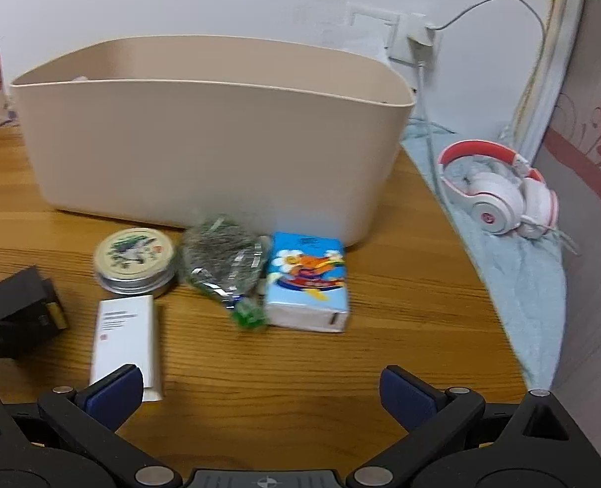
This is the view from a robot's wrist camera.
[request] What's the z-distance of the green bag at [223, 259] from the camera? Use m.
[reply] 0.22 meters.
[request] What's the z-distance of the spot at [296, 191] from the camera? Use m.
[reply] 0.23 meters.
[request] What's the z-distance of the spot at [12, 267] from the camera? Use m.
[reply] 0.22 meters.
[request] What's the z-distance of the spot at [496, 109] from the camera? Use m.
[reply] 0.66 meters.
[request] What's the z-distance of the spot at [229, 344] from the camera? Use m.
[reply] 0.20 meters.
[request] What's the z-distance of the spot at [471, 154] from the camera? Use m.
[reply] 0.58 meters.
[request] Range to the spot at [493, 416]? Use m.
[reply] 0.08 meters.
